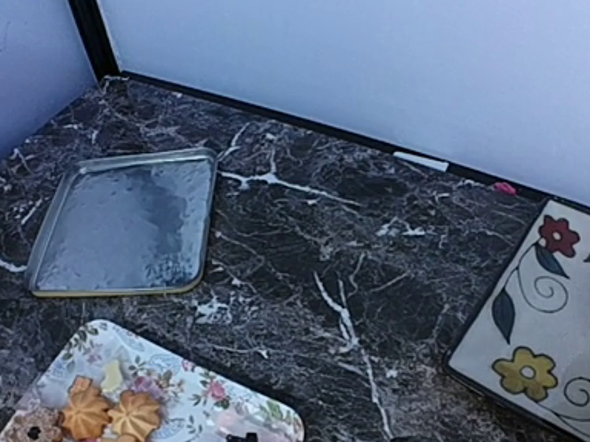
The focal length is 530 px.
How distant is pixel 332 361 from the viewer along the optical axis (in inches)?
15.49

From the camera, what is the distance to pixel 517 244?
1.379 ft

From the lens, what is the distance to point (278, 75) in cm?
60.2

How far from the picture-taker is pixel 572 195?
48.7cm

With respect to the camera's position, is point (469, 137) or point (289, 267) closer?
point (289, 267)

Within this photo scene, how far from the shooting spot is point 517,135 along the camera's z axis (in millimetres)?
481

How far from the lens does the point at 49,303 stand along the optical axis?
1.508 ft

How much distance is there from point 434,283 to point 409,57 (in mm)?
221

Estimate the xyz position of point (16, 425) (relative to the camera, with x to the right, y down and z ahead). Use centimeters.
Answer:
(-22.3, 16.5, 36.0)

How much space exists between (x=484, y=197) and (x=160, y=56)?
47.7cm

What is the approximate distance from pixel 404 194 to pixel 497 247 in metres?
0.106

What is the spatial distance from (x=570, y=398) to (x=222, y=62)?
53.7 centimetres

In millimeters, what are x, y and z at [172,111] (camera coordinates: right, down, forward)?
(-155, -137, 643)

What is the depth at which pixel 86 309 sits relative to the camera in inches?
17.76

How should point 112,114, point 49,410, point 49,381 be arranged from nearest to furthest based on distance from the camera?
1. point 49,410
2. point 49,381
3. point 112,114

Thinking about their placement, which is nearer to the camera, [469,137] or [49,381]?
[49,381]

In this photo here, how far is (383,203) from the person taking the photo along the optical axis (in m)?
0.497

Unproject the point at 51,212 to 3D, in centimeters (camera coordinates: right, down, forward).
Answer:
(-26.5, -0.7, 53.3)

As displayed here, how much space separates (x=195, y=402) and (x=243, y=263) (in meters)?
0.138

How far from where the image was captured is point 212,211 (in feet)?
1.691

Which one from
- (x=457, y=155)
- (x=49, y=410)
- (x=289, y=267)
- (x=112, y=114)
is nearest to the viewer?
(x=49, y=410)

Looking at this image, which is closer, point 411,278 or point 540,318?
point 540,318

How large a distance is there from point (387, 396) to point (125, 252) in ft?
0.900
